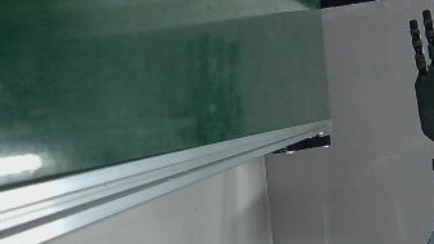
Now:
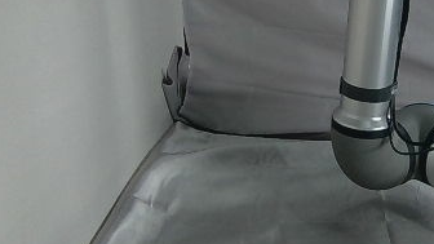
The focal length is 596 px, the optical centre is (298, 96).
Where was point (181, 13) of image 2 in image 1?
out of view
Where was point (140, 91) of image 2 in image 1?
out of view
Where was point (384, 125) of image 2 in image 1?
out of view
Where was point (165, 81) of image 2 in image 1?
out of view
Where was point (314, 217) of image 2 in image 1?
out of view
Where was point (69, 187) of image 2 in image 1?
out of view
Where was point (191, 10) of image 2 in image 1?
out of view
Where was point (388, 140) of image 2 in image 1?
out of view
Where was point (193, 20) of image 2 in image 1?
out of view
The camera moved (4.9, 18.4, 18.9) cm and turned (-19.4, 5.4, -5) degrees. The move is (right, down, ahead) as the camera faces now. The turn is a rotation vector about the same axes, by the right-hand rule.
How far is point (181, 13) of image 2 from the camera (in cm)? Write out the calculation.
In image 1: out of view, so can't triangulate
Estimated depth ≈ 132.1 cm
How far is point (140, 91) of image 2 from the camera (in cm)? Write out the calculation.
In image 1: out of view, so can't triangulate
Estimated depth ≈ 105.1 cm
